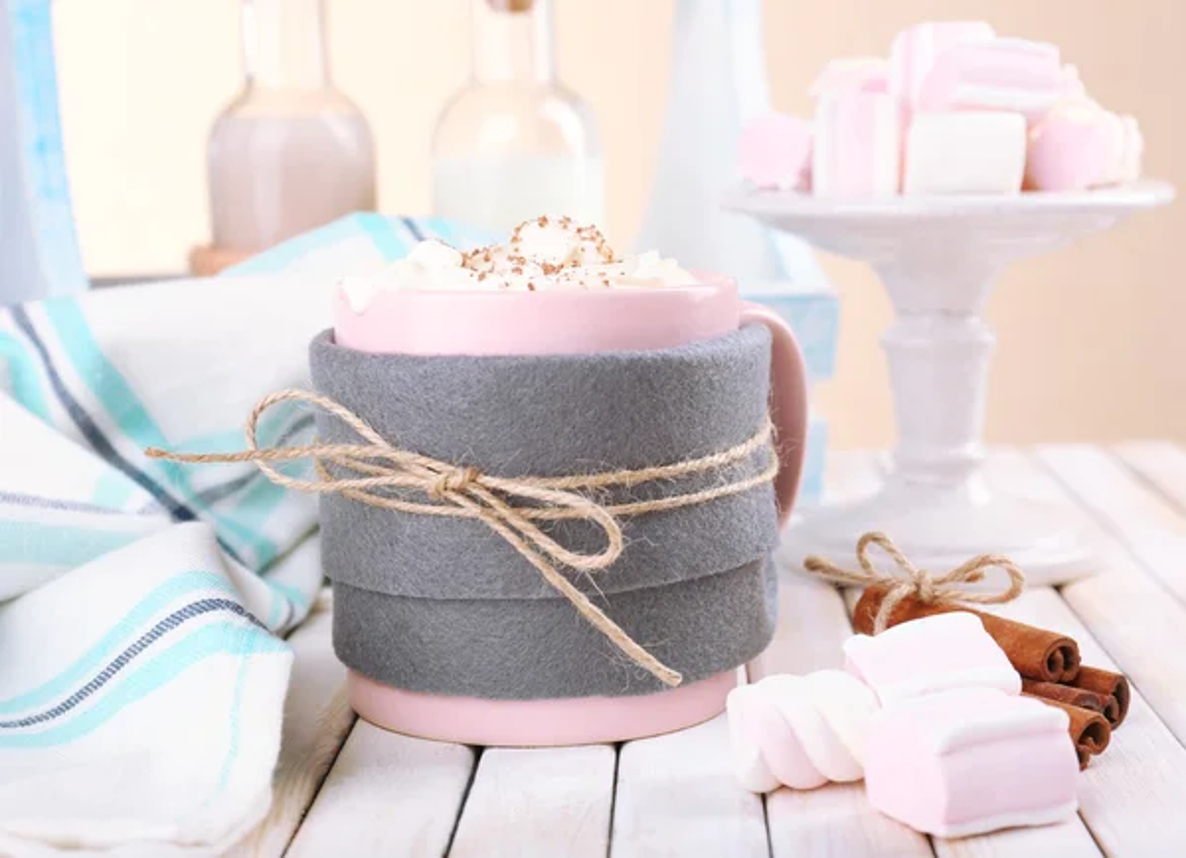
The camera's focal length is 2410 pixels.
farther from viewpoint the white pedestal cake stand at (943, 364) vs the bundle of cinnamon sticks at (1034, 667)	white pedestal cake stand
farther from viewpoint the gray felt wrap at (552, 429) vs the pile of marshmallows at (945, 125)	pile of marshmallows
the pink ceramic mug at (568, 335) measured width (millimetres)	102
the pile of marshmallows at (945, 125) length (millimetres)	98
width across the gray felt wrap at (552, 429) (millimetres)	93
